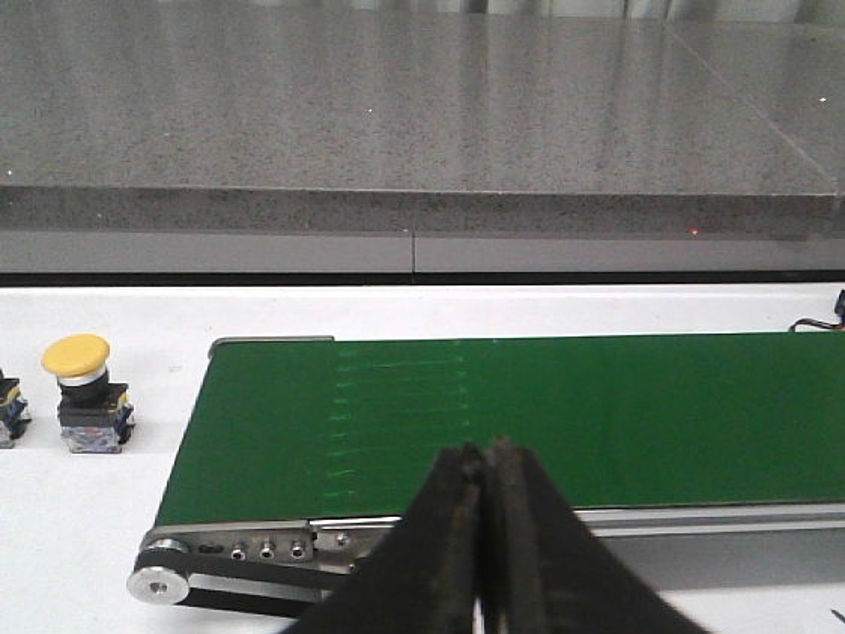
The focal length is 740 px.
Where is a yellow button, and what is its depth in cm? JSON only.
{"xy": [78, 353], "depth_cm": 46.3}
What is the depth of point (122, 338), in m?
0.595
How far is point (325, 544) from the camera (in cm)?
37.4
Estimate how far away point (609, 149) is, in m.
0.714
